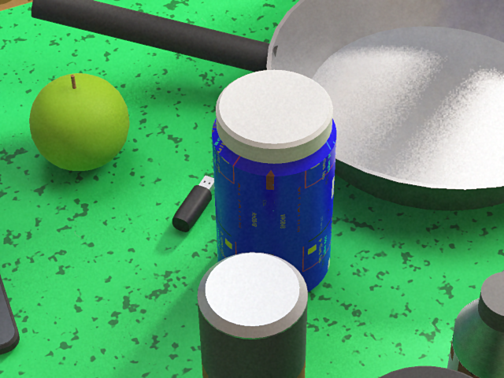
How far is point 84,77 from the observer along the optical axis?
0.810 metres

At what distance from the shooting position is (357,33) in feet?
3.024

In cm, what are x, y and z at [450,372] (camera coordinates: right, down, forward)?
(8.6, 8.0, 53.6)

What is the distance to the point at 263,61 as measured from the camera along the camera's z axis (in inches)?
33.50

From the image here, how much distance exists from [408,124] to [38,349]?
30.3cm

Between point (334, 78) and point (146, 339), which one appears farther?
point (334, 78)

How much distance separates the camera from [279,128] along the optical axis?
66.5cm

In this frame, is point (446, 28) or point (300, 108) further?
point (446, 28)

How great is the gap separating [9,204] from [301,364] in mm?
285

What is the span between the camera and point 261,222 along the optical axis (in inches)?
27.41

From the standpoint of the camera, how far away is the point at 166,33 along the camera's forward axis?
2.787ft

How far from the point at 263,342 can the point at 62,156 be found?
277 mm

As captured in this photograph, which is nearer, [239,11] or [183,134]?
[183,134]

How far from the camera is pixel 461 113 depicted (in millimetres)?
864

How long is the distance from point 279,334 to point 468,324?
0.117 m

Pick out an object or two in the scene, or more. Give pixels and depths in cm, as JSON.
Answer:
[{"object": "jar", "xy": [276, 170], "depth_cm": 66.8}]

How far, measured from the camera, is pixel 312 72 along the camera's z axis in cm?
89.3

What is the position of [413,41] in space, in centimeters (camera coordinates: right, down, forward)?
(12.1, -11.1, 92.0)
